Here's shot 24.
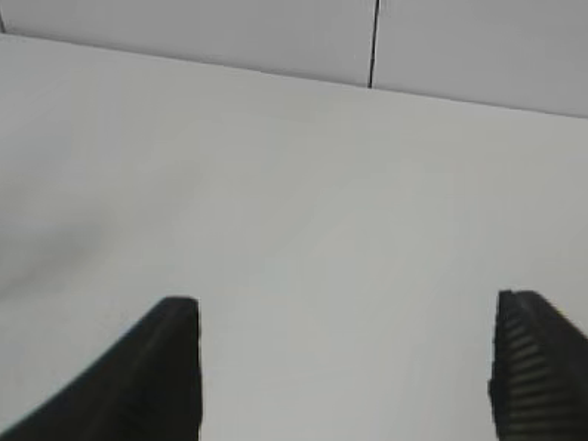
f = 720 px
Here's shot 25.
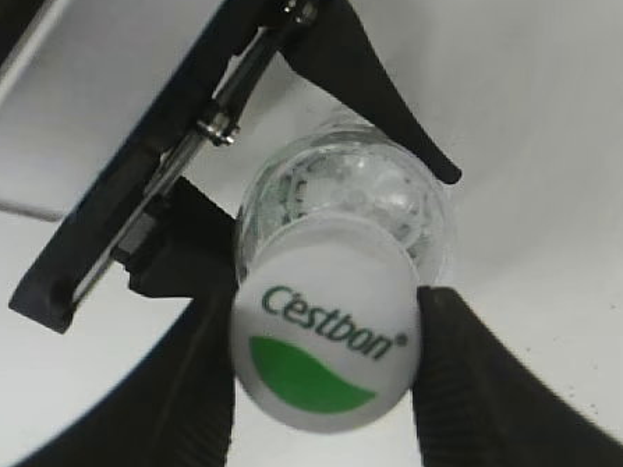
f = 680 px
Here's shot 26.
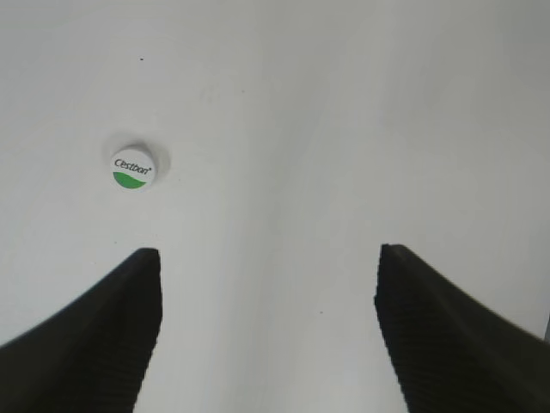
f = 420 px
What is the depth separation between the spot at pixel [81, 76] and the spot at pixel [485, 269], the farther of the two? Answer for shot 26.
By about 0.100 metres.
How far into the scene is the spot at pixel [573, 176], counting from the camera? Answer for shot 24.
Roughly 0.630 metres.
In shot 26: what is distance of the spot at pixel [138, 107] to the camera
0.289 metres, roughly.
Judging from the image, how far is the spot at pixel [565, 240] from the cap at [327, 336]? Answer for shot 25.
Looks like 0.211 metres.
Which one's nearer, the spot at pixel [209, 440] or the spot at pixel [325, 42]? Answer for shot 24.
It's the spot at pixel [209, 440].
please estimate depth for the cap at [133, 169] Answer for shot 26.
The cap at [133, 169] sits about 0.289 metres away.
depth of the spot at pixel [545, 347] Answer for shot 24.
I'd estimate 0.095 metres.
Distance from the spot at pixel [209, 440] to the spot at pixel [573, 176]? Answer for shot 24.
Around 0.392 metres.
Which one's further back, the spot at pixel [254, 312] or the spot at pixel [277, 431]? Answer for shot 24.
I think the spot at pixel [254, 312].
